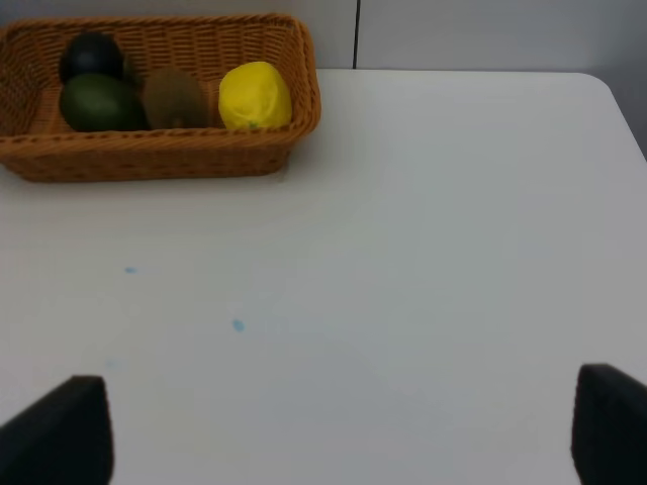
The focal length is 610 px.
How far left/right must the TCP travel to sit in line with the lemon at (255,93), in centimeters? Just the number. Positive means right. -5.4
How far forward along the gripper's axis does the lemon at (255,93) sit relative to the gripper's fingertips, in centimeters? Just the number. 37.4
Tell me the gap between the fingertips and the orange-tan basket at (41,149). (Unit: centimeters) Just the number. 37.1
